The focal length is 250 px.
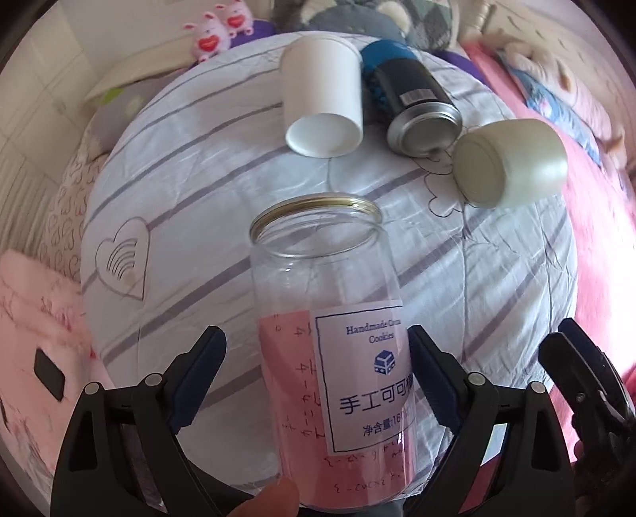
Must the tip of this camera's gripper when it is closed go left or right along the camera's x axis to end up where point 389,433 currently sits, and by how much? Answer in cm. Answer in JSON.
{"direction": "right", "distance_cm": 2.9}

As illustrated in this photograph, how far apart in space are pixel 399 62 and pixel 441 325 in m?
0.204

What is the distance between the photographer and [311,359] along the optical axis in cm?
7.9

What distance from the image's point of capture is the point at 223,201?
0.163 m

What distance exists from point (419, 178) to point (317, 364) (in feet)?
0.530

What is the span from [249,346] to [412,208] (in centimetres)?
14.4

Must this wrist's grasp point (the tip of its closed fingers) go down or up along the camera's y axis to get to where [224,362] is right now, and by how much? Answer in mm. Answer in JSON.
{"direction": "down", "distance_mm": 26}

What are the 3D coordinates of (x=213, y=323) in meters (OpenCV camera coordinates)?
(-0.061, 0.038, 0.138)

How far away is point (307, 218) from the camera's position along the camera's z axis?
0.093 m

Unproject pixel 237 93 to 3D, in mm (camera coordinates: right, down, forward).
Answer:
(-78, -174, 201)

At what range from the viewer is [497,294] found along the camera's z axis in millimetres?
143

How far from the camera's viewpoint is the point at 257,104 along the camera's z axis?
19.5cm

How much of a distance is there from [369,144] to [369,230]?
12.2 centimetres

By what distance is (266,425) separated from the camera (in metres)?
0.121

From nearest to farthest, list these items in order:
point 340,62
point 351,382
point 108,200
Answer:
point 351,382 → point 340,62 → point 108,200

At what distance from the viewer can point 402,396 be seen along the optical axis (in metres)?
0.080

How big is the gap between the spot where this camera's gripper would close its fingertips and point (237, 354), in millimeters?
49

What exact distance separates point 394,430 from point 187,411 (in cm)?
7.8

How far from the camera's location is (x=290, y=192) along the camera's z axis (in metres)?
0.165

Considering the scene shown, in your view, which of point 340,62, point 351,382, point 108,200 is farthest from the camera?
point 108,200

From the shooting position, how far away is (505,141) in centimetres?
11.5

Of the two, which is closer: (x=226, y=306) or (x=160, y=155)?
(x=226, y=306)

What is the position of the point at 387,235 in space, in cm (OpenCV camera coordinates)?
(4.9, -1.7, 15.4)

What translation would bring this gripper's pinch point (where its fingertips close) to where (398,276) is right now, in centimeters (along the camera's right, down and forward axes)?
(5.5, -2.5, 1.9)

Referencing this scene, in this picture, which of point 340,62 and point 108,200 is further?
point 108,200

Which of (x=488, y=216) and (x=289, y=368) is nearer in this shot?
(x=289, y=368)
